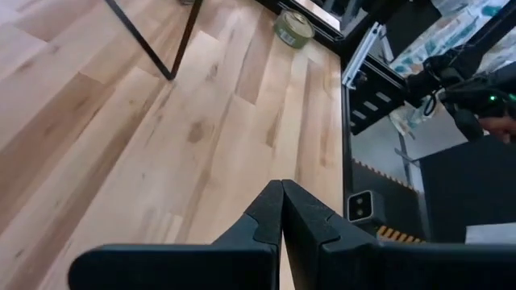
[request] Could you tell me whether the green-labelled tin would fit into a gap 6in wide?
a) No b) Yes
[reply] b
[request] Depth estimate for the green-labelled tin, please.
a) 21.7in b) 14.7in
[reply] a
